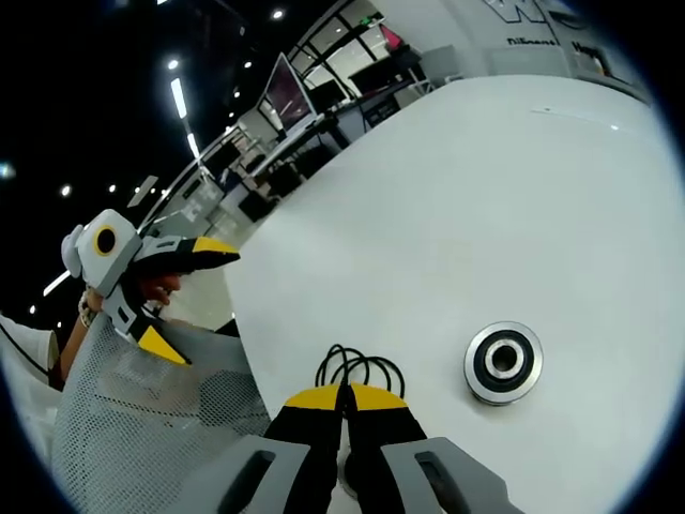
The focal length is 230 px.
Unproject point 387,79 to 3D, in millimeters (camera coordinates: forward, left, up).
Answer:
(2104, -554, 2496)

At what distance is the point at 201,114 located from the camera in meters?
2.84

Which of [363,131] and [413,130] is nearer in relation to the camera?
[413,130]

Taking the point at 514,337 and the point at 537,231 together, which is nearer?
the point at 514,337

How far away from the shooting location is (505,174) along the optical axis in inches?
6.95

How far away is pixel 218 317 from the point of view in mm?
2033

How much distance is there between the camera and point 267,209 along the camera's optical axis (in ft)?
11.12

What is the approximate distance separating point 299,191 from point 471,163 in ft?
1.29

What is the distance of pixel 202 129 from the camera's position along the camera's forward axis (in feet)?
10.90

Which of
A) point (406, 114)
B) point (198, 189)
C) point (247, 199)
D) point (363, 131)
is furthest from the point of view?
point (198, 189)

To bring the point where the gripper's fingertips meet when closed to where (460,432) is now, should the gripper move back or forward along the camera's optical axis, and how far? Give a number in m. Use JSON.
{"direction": "back", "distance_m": 0.041}

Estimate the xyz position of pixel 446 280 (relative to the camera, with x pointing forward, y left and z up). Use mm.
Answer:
(150, -73, -5)

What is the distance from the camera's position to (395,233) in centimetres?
21.3

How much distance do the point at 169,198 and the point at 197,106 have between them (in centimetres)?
238.7

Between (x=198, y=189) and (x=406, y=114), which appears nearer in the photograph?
(x=406, y=114)

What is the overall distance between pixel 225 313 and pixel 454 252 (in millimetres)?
2305

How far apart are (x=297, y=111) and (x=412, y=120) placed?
357mm

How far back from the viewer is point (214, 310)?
218.6 centimetres

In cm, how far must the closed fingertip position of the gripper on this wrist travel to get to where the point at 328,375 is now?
3.6

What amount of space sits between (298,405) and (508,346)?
0.10 metres

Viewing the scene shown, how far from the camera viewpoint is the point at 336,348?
167 mm

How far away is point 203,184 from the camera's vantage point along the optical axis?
416.3 centimetres

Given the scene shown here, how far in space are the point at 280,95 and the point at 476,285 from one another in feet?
2.61

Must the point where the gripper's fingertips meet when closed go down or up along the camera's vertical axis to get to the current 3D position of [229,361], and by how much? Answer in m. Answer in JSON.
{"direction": "down", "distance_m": 0.047}

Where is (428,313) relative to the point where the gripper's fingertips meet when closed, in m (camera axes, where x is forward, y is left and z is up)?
(0.018, -0.052, 0.034)

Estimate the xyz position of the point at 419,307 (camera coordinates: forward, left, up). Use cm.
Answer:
(15.0, -5.1, -2.5)

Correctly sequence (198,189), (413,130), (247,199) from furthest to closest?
(198,189), (247,199), (413,130)
